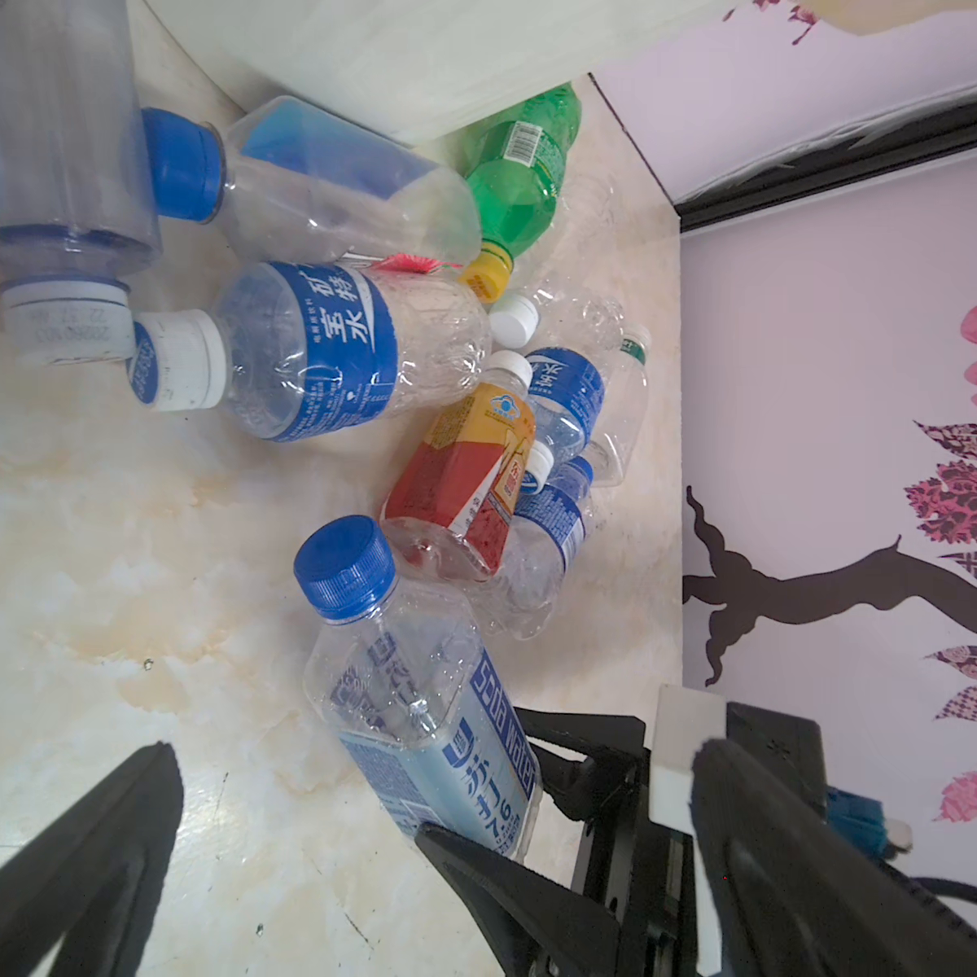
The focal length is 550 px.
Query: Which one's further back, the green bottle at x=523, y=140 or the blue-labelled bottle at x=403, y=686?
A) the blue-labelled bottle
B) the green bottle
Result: B
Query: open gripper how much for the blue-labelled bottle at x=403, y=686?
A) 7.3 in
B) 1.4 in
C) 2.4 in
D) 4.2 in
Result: C
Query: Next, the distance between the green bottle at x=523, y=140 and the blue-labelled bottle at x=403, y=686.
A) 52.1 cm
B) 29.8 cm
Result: B
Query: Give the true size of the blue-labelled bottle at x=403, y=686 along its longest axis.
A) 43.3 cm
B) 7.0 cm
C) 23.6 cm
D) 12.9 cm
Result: D
